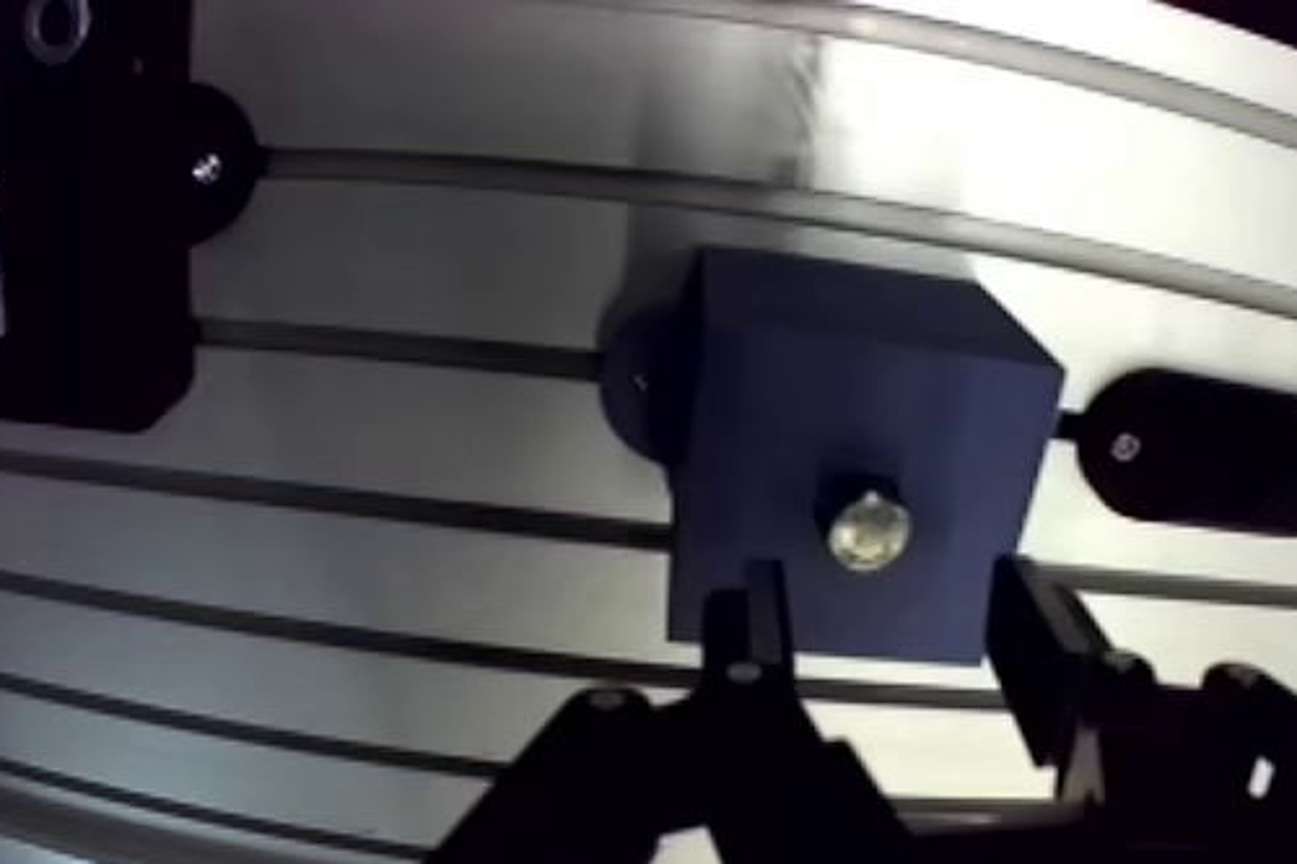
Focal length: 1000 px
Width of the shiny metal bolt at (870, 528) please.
1.7 cm
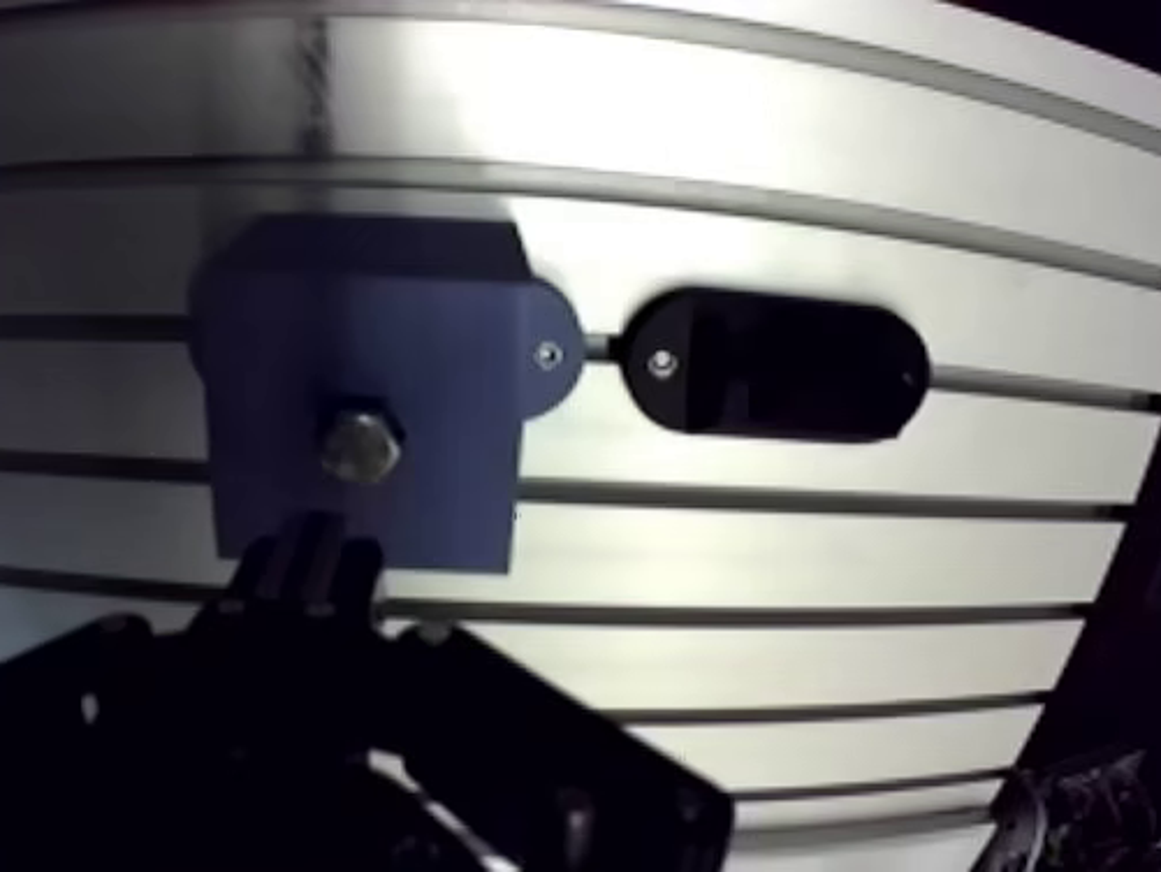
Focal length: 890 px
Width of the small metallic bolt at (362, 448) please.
1.7 cm
